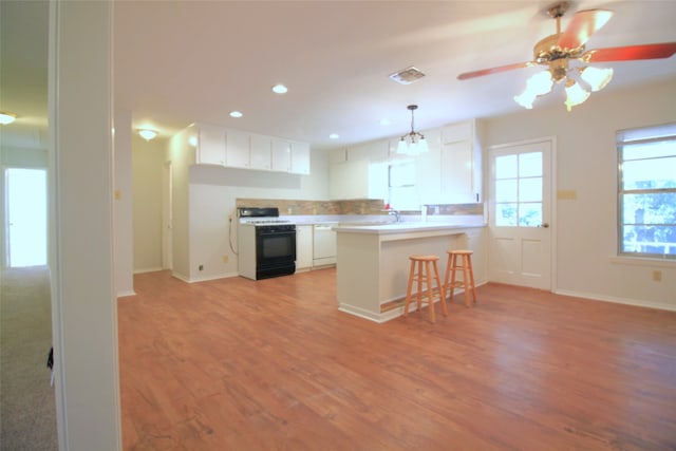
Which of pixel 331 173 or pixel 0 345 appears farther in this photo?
pixel 331 173

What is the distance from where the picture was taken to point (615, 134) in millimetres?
3867

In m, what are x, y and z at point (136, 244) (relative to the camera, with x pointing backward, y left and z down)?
(-5.89, 3.72, 0.35)

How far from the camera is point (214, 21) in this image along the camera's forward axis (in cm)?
225

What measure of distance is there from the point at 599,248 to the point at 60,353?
16.8 feet

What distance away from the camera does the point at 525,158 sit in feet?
15.0

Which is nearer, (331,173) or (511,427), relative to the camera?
(511,427)

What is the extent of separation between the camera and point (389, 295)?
3.43m

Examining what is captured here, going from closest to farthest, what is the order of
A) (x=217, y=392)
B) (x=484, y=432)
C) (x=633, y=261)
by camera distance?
(x=484, y=432)
(x=217, y=392)
(x=633, y=261)

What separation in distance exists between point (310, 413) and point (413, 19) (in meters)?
2.65

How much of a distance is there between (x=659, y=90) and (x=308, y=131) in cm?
447

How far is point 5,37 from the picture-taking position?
250 cm

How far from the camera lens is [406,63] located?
115 inches

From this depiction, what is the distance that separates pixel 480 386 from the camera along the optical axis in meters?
2.04

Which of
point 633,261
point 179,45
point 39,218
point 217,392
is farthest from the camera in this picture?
point 39,218

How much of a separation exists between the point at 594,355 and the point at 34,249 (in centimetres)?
966

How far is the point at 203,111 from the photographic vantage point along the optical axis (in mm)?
4305

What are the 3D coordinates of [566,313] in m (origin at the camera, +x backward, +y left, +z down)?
(-3.47, -2.49, 0.96)

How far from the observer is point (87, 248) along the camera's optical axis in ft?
3.36

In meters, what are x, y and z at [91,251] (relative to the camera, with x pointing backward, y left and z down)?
(-1.03, 0.80, 0.09)

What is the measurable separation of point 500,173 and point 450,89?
1.90 m

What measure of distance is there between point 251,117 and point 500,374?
4.24 m

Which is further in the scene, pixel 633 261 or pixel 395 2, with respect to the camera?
pixel 633 261
